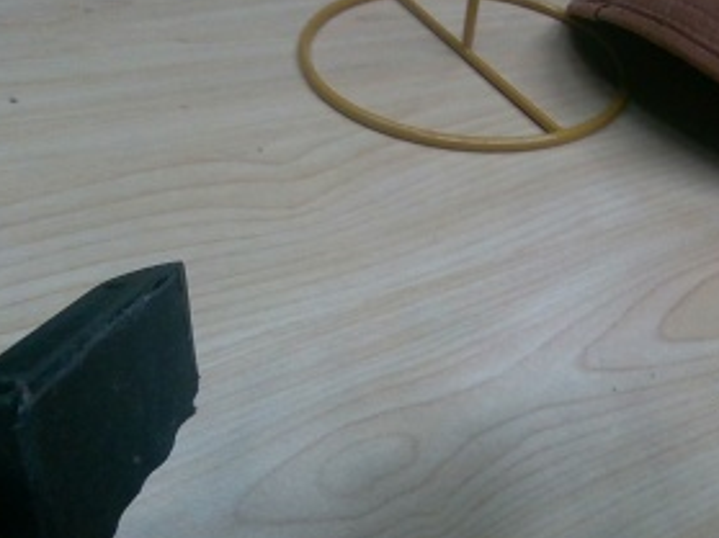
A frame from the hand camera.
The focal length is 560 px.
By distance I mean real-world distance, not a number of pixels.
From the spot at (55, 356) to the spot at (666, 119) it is 10 inches.
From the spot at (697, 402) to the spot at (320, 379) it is 4 inches.
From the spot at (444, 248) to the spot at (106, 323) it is 5 inches.
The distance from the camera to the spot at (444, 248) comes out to 7 inches.
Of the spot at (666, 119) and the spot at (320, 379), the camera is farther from the spot at (666, 119).
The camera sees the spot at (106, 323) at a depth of 3 inches.
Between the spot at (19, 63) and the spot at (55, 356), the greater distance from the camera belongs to the spot at (19, 63).
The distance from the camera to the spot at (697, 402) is 6 inches.
